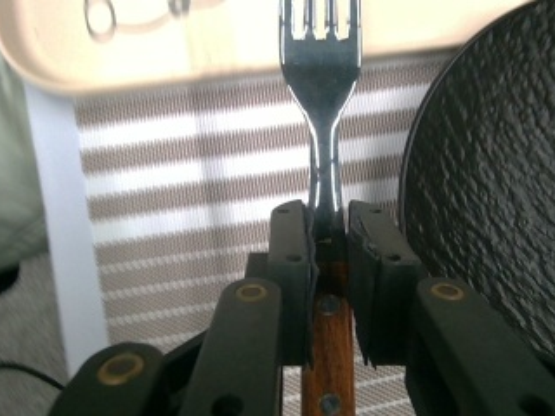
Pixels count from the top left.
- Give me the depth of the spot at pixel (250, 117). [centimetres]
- 18.6 centimetres.
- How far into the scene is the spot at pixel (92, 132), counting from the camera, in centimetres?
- 18.2 centimetres.
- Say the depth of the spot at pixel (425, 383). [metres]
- 0.068 metres.
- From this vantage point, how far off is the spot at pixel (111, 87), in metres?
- 0.178 metres.
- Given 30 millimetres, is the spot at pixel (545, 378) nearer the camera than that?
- No.
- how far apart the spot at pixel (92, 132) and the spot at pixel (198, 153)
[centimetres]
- 5.1 centimetres.
